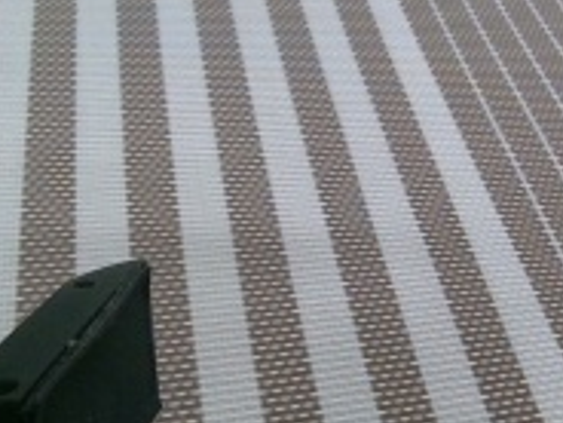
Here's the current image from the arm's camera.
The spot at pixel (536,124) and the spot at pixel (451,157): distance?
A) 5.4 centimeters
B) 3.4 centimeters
B
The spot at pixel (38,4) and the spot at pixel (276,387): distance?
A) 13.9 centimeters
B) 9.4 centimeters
A
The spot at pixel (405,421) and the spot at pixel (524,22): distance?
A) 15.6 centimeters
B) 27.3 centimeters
A
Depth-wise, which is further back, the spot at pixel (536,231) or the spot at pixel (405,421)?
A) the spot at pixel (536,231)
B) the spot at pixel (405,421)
A
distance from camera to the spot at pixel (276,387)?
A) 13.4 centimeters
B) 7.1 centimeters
A
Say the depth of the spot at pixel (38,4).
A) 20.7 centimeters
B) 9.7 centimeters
A
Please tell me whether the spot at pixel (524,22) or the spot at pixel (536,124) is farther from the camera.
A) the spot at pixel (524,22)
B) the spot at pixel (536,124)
A
